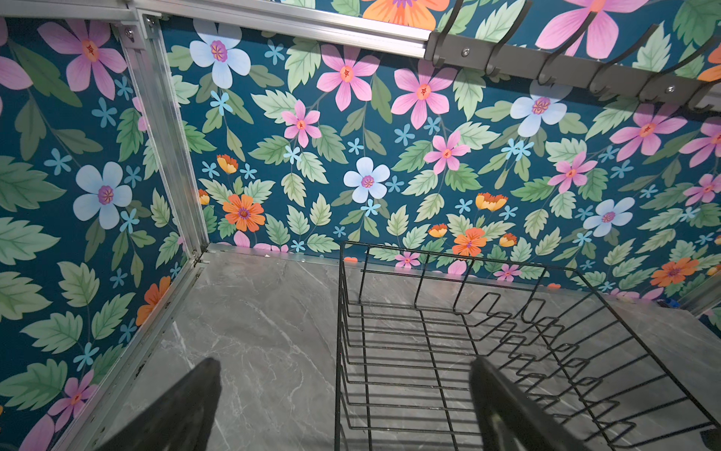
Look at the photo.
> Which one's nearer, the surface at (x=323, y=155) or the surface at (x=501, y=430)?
The surface at (x=501, y=430).
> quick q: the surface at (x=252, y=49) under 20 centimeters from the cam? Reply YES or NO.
NO.
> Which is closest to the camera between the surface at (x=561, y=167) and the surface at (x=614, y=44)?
The surface at (x=614, y=44).
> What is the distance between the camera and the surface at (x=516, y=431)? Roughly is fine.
7 centimeters.
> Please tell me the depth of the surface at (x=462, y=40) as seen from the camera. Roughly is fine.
33 centimeters.
